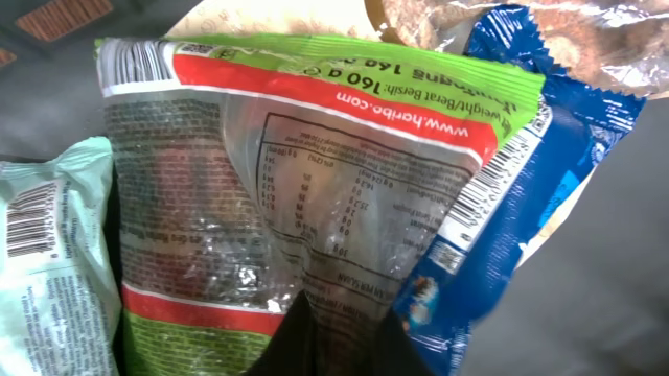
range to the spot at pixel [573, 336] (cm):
15.2
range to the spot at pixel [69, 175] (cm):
12.2
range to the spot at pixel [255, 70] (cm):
9.6
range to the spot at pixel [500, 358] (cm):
15.1
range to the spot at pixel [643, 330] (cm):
15.3
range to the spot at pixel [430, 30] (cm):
11.6
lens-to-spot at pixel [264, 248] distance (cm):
9.5
